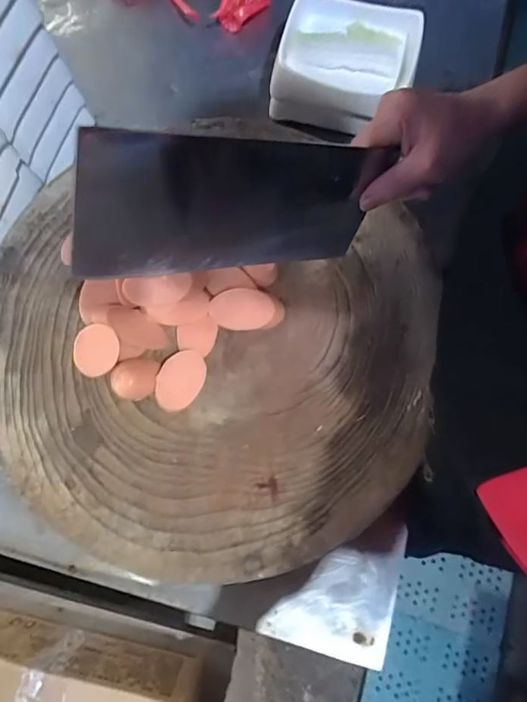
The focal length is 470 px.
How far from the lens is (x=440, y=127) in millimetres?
325

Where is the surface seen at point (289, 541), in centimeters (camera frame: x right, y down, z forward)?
(2.0, 14.6, 36.2)

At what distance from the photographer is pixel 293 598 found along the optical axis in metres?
0.455

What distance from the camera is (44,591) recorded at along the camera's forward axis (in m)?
0.443

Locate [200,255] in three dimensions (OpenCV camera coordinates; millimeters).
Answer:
(-44, -67, 324)

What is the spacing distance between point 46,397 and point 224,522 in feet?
0.589

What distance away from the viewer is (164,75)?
1.830 ft

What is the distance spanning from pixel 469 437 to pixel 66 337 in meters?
0.341

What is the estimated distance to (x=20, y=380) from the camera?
39.0 cm

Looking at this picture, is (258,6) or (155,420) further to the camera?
(258,6)

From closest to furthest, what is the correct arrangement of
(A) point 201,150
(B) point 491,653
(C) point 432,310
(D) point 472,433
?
(A) point 201,150 < (D) point 472,433 < (C) point 432,310 < (B) point 491,653

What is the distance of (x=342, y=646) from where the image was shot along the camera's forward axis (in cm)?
44.4

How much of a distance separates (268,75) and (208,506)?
1.657 feet

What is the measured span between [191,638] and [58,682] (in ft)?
0.400

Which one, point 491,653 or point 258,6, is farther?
point 491,653

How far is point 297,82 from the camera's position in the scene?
501 mm

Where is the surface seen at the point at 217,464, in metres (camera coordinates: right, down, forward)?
(-0.037, 0.091, 0.376)

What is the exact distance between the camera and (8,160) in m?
0.413

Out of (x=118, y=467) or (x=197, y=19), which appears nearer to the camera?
(x=118, y=467)

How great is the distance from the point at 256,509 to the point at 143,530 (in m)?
0.089

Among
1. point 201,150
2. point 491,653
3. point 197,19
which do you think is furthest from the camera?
point 491,653

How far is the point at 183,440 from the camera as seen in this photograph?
1.256ft

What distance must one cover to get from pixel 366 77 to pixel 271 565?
0.514 meters
